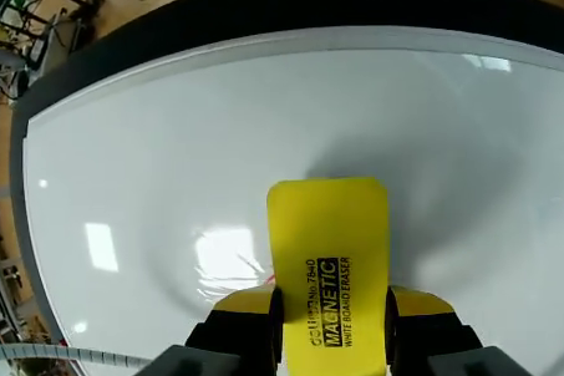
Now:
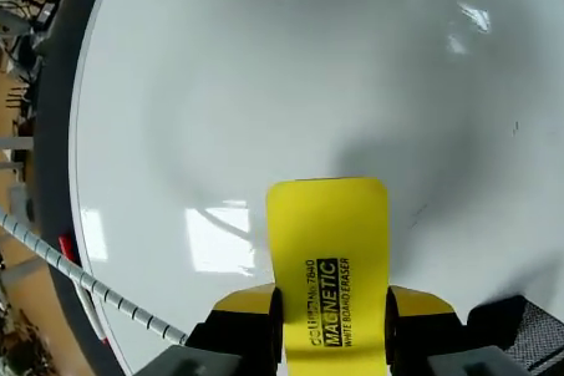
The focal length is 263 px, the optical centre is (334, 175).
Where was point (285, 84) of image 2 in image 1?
[153, 330]
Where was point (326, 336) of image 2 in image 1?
moved
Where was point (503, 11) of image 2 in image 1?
[429, 228]
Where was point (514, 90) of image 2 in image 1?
hidden
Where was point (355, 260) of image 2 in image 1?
moved
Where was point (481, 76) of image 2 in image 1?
hidden
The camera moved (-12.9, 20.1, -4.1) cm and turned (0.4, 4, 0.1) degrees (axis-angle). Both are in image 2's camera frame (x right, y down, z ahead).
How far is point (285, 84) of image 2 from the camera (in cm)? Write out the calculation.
Same point in image 1: (153, 330)
Lens distortion: too large to triangulate
Depth: about 18.4 cm
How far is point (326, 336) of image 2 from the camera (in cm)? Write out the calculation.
Same point in image 1: it moved, so can't triangulate
Depth: about 9.3 cm
